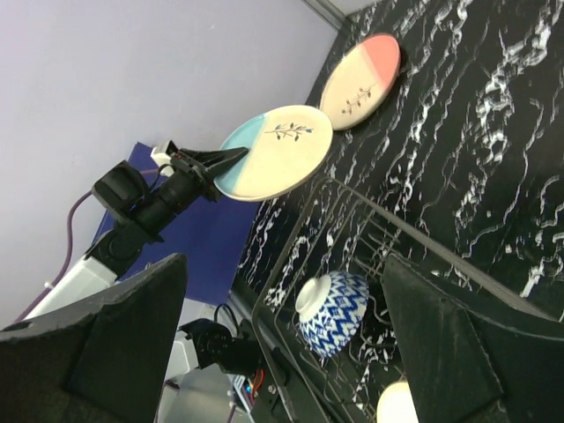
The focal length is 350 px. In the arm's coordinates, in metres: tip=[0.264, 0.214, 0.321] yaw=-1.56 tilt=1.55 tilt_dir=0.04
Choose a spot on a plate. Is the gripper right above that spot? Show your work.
Plate: pixel (286, 138)
Going straight down, the gripper lands at: (557, 370)
Gap right in the picture ≈ -0.178 m
Gap up in the picture ≈ 0.364 m
Picture right, in the arm's axes = (cos(yaw), sin(yaw)) = (cos(-1.56), sin(-1.56)) = (0.011, -1.000)
Picture up, in the arm's axes = (-sin(yaw), cos(yaw)) = (1.000, 0.011)
Move = gap right × picture right + gap up × picture up = -0.178 × (0.011, -1.000) + 0.364 × (1.000, 0.011) = (0.362, 0.182) m
Goal = tip + move = (0.264, 0.214) + (0.362, 0.182) = (0.626, 0.396) m
Length of the move = √(0.362² + 0.182²) = 0.405 m
Lined up (within 0.02 m)? 0.405 ≥ 0.02, so no
